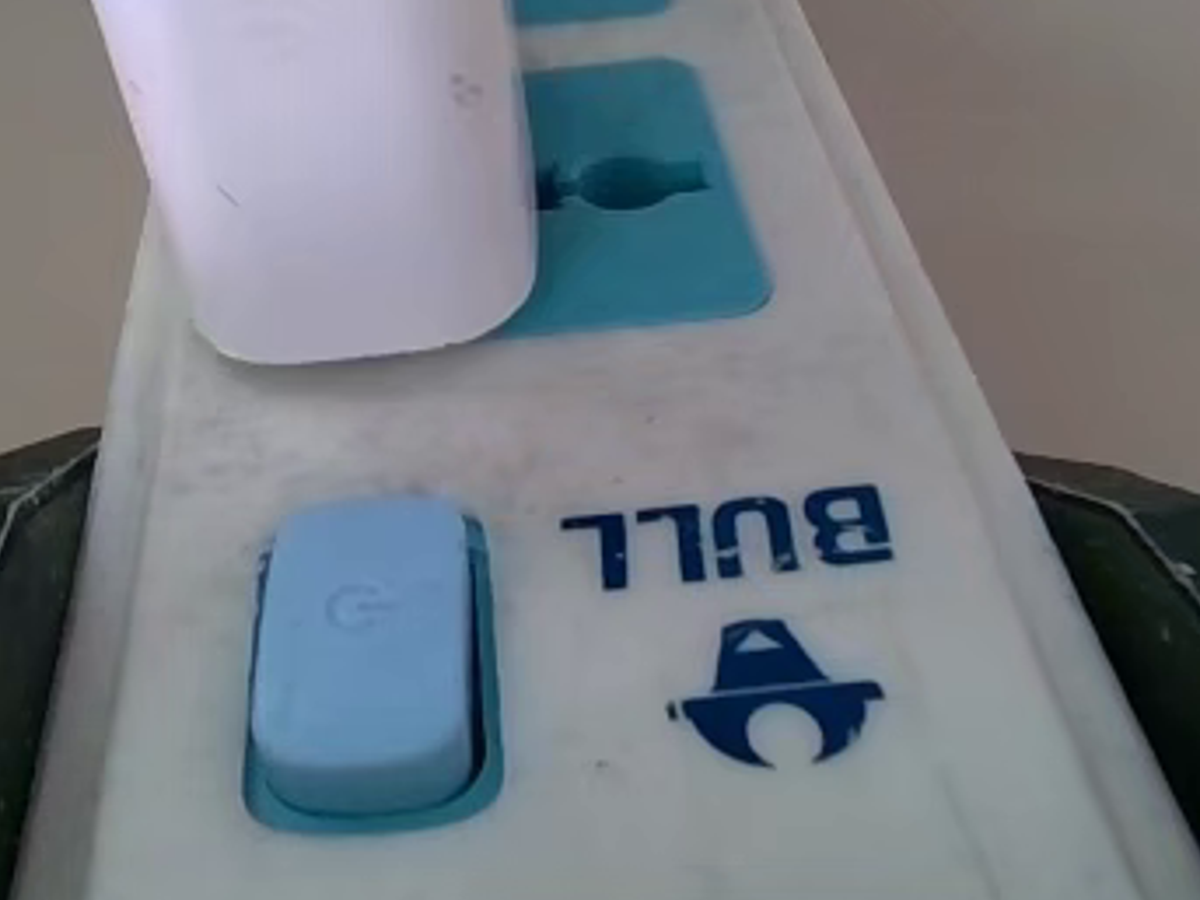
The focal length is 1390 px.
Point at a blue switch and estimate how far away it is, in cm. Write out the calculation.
Position in the image: (365, 642)
Edge pixels: (365, 499), (365, 814)
Size in pixels = 814 − 499 = 315 px
Actual size ≈ 1.7 cm
Distance from the camera = focal length × actual size ÷ size in pixels = 1390 × 1.7 ÷ 315 = 7.5 cm
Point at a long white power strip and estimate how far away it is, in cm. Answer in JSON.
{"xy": [827, 758], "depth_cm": 6.6}
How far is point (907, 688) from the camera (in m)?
0.068
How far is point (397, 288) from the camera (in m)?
0.084
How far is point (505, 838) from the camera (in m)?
0.065
